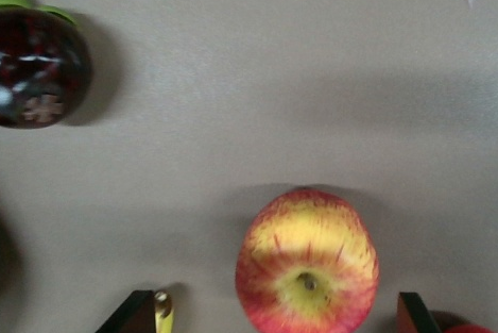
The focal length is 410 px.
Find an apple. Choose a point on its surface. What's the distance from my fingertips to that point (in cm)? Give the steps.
Where the fingertips would meet: pixel (275, 314), depth: about 16.4 cm
Apple: pixel (308, 266), depth: about 18.3 cm
Forward = object depth - fingertip depth = 18.3 - 16.4 = 1.9 cm
Right of the fingertips: about 1.3 cm
Down from the fingertips: about -1.5 cm
Distance = sqrt(forward^2 + right^2 + down^2) = sqrt(1.9^2 + 1.3^2 + (-1.5)^2) = 2.7 cm
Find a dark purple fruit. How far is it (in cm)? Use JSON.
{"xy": [21, 68], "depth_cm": 18.4}
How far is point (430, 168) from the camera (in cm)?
24.0
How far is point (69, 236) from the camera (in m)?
0.248
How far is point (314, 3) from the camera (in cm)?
22.5
